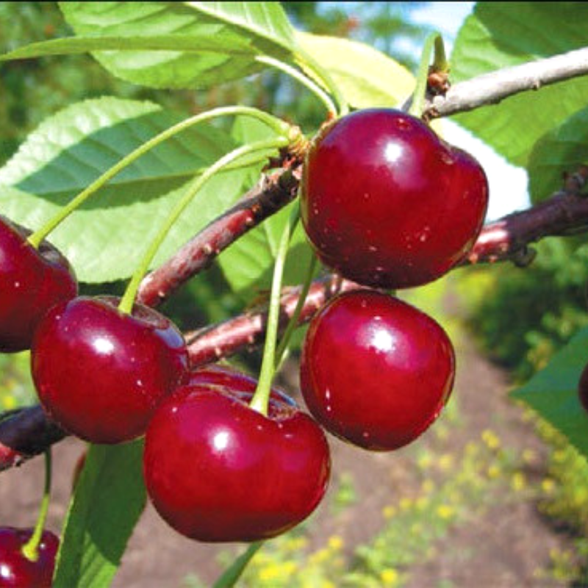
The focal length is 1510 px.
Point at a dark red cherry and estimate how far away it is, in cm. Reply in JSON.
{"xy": [232, 465], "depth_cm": 17.9}
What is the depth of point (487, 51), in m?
0.256
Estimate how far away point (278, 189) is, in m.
0.204
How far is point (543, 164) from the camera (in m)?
0.248
